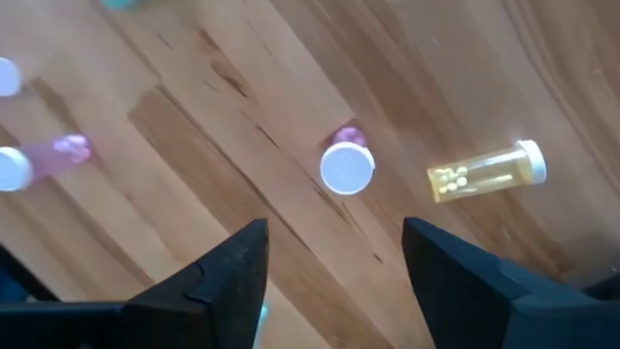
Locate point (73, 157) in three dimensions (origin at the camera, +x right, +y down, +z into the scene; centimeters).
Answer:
(-17.3, -1.2, 24.5)

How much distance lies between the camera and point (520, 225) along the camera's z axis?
228mm

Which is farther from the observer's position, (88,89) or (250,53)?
(88,89)

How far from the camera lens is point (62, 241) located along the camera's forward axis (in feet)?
0.942

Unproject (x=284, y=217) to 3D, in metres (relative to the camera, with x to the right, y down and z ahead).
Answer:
(-0.018, 0.032, 0.251)

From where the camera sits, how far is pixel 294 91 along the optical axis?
0.223 m

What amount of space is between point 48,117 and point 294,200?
0.197m

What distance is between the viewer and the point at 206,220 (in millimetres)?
261

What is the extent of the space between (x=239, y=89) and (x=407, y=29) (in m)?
0.113

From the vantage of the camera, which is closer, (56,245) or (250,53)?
(250,53)

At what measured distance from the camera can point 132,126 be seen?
0.246 meters

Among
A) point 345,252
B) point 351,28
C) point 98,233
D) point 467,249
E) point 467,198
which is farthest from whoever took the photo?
point 98,233

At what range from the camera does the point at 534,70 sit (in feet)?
0.652

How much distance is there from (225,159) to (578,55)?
22.9 cm

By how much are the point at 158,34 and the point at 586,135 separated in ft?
0.918

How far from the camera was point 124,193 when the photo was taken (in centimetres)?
26.4

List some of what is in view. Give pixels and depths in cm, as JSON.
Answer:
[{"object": "white cap", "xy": [532, 161], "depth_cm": 19.4}]

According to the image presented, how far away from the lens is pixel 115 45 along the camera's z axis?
23.0 cm
